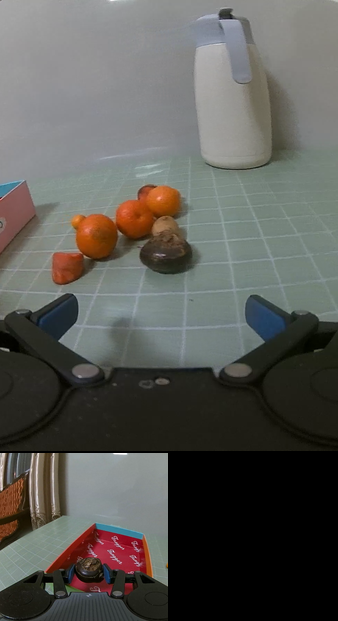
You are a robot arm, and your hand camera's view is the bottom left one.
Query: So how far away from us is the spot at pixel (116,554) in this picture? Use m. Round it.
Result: 0.26 m
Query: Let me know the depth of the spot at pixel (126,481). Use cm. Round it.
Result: 41 cm
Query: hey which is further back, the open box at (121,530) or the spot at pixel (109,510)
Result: the spot at pixel (109,510)
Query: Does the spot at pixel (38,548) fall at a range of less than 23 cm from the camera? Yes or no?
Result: no
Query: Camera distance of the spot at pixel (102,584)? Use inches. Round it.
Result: 7 in
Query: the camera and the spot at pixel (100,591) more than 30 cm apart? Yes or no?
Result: no
